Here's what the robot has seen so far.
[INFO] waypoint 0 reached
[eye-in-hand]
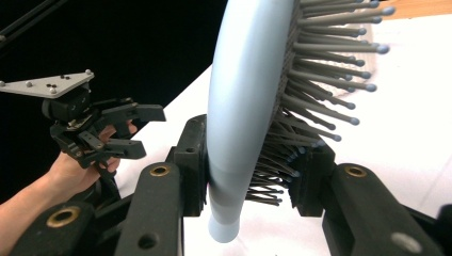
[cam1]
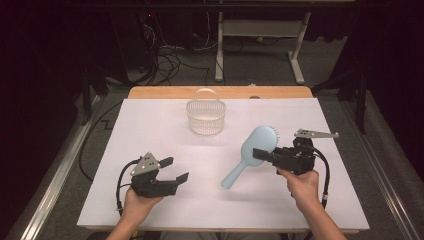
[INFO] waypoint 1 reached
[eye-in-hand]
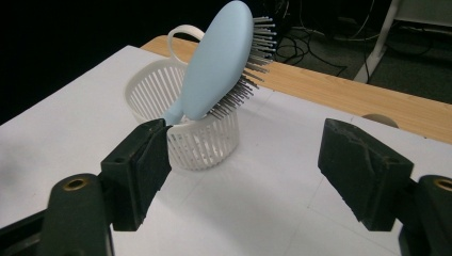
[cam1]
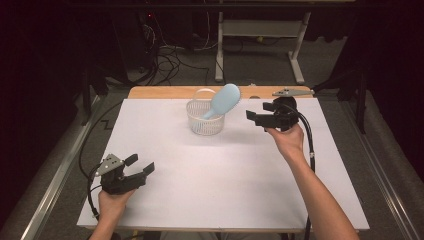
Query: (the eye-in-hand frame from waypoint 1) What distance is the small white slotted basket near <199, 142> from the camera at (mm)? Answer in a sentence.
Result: The small white slotted basket near <199, 142> sits 240 mm from the camera.
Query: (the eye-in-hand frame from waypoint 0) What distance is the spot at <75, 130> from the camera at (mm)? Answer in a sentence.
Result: The scene depth at the spot at <75, 130> is 279 mm.
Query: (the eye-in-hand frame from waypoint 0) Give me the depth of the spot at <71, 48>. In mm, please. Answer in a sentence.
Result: The image puts the spot at <71, 48> at a depth of 916 mm.
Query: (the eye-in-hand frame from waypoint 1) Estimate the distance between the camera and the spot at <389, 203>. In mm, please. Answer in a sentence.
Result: The spot at <389, 203> appears at a camera distance of 72 mm.
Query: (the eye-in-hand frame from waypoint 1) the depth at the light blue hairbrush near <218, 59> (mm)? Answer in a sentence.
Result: From where the picture was taken, the light blue hairbrush near <218, 59> is about 164 mm away.
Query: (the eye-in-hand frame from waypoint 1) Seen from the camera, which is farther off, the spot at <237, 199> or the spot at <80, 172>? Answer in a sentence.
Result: Looking at the spot at <237, 199> and the spot at <80, 172>, the one further back is the spot at <80, 172>.
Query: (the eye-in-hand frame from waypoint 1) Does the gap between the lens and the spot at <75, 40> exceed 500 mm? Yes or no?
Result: yes
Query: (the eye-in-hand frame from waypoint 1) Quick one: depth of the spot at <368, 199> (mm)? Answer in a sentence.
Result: From the lens, the spot at <368, 199> is about 75 mm away.
